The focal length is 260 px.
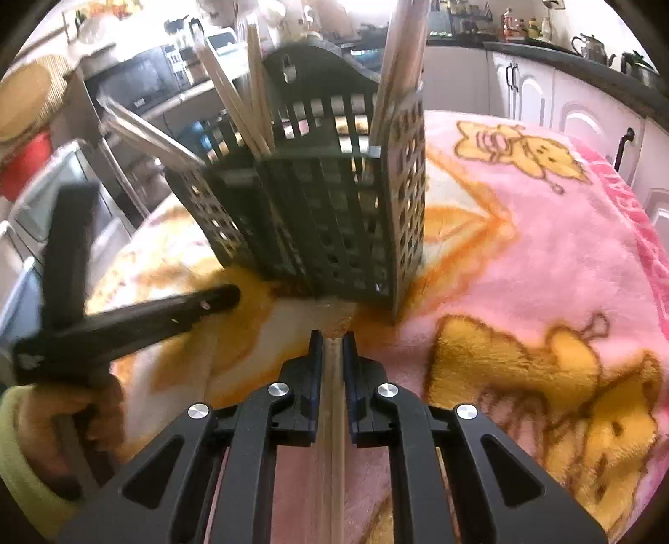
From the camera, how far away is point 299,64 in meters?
0.125

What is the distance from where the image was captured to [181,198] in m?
0.175

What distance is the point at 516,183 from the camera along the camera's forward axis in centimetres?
21.4

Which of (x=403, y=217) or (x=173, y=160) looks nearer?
(x=403, y=217)

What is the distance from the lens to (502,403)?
10.4cm

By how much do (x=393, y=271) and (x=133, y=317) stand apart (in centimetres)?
12.8

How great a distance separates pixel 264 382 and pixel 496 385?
138mm

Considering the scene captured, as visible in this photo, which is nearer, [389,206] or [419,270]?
[389,206]

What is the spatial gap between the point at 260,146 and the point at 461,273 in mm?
161

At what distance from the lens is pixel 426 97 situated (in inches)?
45.25

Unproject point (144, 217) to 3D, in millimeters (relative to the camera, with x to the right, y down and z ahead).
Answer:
(-674, -196, 720)

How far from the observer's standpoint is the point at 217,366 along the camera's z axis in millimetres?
162

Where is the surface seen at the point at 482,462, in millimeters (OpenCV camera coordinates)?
(35, 44, 40)

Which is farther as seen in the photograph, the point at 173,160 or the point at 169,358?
the point at 169,358

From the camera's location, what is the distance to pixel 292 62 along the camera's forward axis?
0.125 m

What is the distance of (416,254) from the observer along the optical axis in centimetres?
16.5

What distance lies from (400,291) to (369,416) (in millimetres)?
88

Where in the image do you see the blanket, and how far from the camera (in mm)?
[523, 251], 161 mm
